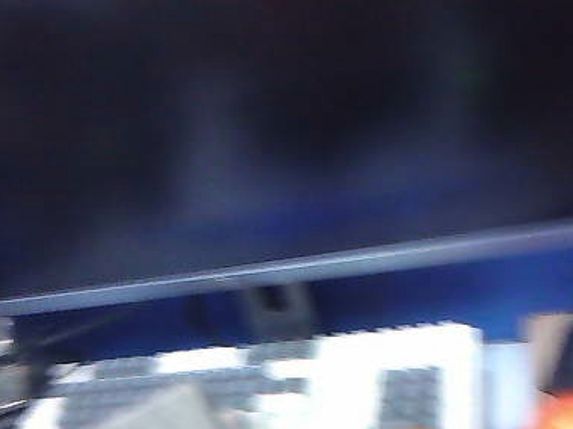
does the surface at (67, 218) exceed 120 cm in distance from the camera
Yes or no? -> no
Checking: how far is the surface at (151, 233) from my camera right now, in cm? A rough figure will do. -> 54 cm
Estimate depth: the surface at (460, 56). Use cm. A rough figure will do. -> 42 cm
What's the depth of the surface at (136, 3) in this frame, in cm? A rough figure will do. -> 45 cm
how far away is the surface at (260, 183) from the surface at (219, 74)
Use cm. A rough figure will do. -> 8 cm
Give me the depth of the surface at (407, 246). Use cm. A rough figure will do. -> 49 cm
